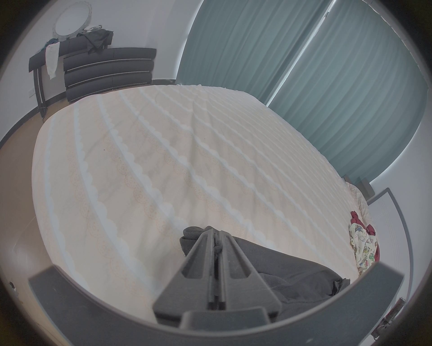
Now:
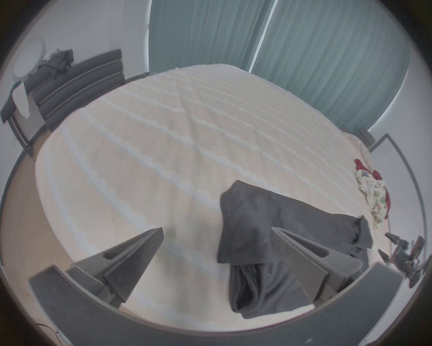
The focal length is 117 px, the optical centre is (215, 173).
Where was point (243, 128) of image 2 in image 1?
[244, 162]
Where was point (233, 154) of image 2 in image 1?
[225, 188]
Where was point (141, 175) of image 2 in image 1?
[126, 183]
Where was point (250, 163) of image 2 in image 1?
[240, 201]
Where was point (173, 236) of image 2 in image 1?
[139, 257]
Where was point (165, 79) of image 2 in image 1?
[185, 92]
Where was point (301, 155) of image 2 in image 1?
[296, 201]
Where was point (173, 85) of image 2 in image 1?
[189, 101]
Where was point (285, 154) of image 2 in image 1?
[280, 198]
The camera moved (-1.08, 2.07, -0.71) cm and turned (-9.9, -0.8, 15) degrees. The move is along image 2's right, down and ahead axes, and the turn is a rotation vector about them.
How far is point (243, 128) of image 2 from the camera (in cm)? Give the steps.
In image 1: (244, 162)
Lens distortion: small
Without the rotation = (244, 162) rotated by (9.9, 0.8, -15) degrees = (240, 133)
Disparity in y = 133 - 128 = 5 px, too small to triangulate
Depth ≈ 28.2 cm
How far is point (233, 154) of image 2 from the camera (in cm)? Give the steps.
In image 1: (225, 188)
Lens distortion: small
Without the rotation = (225, 188) rotated by (9.9, 0.8, -15) degrees = (227, 165)
Disparity in y = 165 - 154 = 11 px
Pixels from centre = 165 - 173 = -8 px
Depth = (focal length * move down - pixels from centre * move ahead) / disparity = (117 * 2.07 - (-8) * (-0.71)) / 11 = (242.19 - 5.68) / 11 = 236.51 / 11 = 21.5 cm
